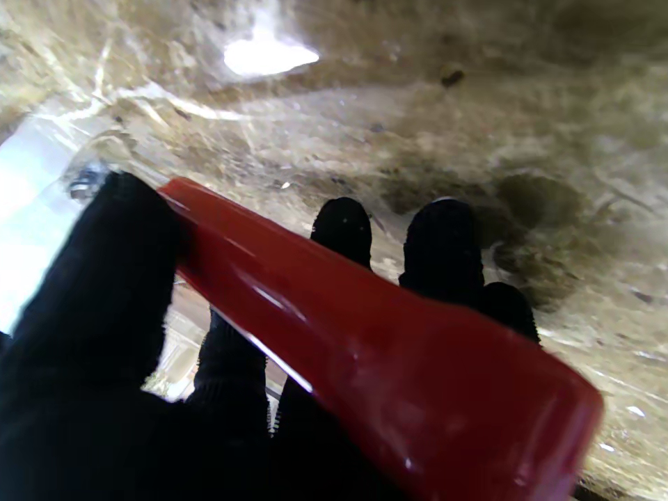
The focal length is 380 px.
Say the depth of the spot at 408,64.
About 83 mm.
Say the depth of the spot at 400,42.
About 80 mm.
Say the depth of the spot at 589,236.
About 94 mm.
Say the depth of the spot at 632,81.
About 67 mm.
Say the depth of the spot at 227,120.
About 128 mm.
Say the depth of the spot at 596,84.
About 70 mm.
